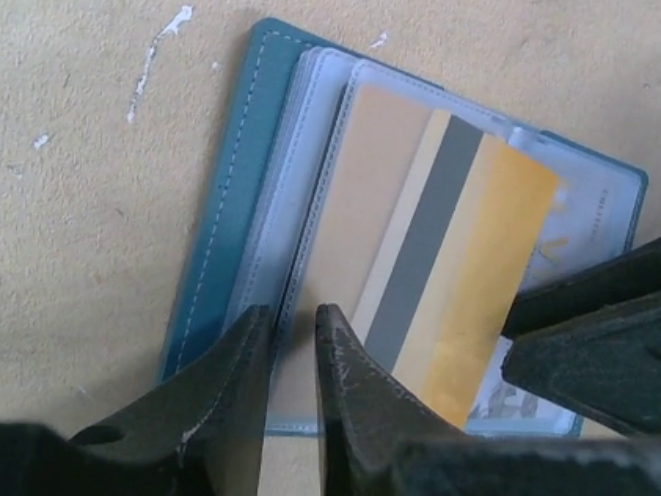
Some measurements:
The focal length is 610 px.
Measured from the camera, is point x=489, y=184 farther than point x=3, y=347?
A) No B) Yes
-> B)
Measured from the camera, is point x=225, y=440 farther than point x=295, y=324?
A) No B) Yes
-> A)
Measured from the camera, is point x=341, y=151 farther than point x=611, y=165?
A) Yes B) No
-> B)
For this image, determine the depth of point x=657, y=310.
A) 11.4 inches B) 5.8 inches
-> B)
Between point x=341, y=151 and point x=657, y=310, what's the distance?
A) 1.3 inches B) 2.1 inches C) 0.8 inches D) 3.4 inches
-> D)
